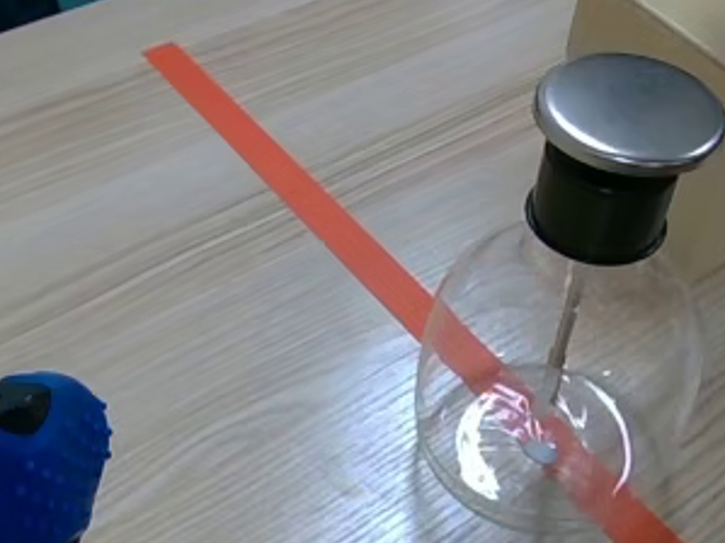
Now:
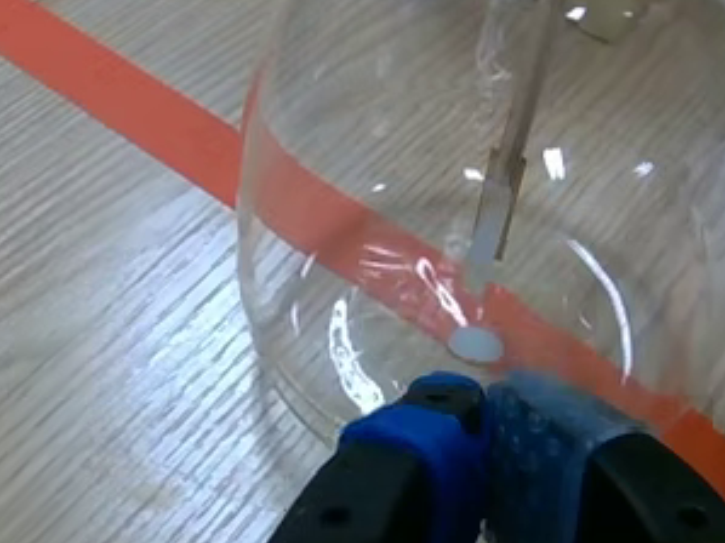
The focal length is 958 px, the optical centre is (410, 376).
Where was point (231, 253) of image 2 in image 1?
[416, 375]
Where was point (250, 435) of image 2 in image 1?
[405, 472]
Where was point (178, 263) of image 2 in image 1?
[389, 373]
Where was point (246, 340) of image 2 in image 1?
[413, 423]
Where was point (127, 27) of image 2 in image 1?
[391, 232]
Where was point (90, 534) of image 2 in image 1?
[313, 502]
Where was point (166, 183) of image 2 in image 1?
[392, 327]
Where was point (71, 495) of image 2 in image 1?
[307, 481]
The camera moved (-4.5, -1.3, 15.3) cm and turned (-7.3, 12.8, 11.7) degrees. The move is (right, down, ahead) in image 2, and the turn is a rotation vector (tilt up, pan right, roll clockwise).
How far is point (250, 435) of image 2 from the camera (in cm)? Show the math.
In image 1: (405, 472)
Lens distortion: small
With the camera's turn undone = (405, 472) rotated by (7.3, -12.8, -11.7) degrees = (197, 372)
Disparity in y = 372 − 435 = -63 px
Pixels from centre = 372 − 376 = -4 px
Depth = (focal length × move down − pixels from centre × move ahead) ÷ disparity = (958 × (-1.3) − (-4) × 15.3) ÷ (-63) = (-1245.4 − (-61.2)) ÷ (-63) = -1184.2 ÷ (-63) = 18.8 cm
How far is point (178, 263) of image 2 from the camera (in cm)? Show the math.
In image 1: (389, 373)
Lens distortion: small
With the camera's turn undone = (389, 373) rotated by (7.3, -12.8, -11.7) degrees = (157, 276)
Disparity in x = 157 − 178 = -21 px
Pixels from centre = 157 − 410 = -253 px
Depth = (focal length × move right − pixels from centre × move ahead) ÷ disparity = (958 × (-4.5) − (-253) × 15.3) ÷ (-21) = (-4311 − (-3870.9)) ÷ (-21) = -440.1 ÷ (-21) = 21.0 cm
